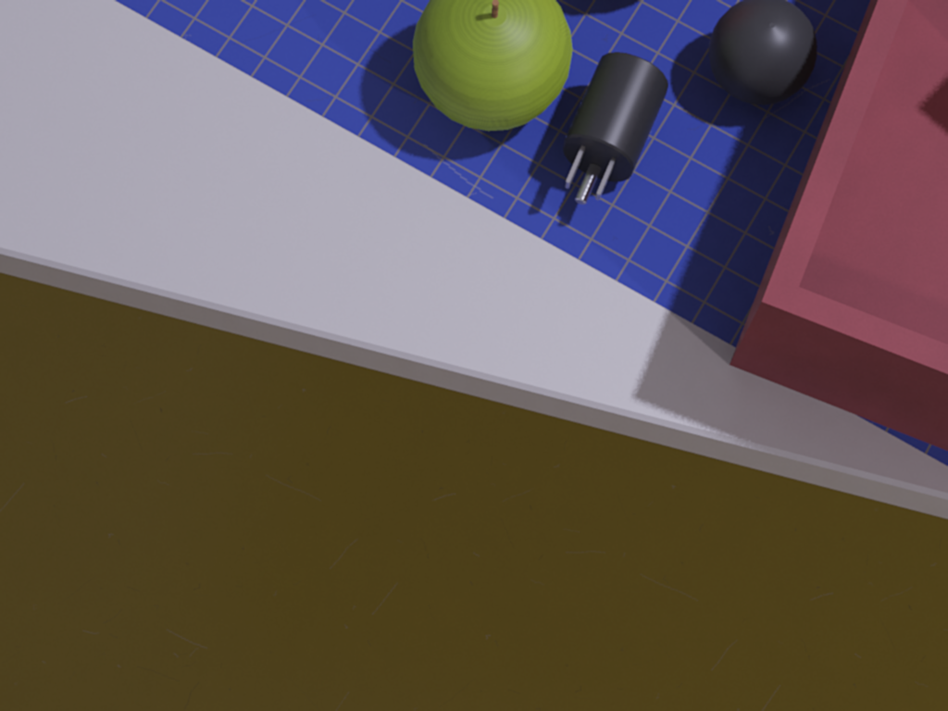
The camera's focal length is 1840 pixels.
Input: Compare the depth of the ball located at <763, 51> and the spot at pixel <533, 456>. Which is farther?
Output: It's the spot at pixel <533, 456>.
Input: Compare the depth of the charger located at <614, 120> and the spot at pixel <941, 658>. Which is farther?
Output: It's the spot at pixel <941, 658>.
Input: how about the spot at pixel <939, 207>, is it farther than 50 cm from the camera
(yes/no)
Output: Yes
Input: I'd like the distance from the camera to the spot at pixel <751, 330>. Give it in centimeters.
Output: It's 67.3 cm away.
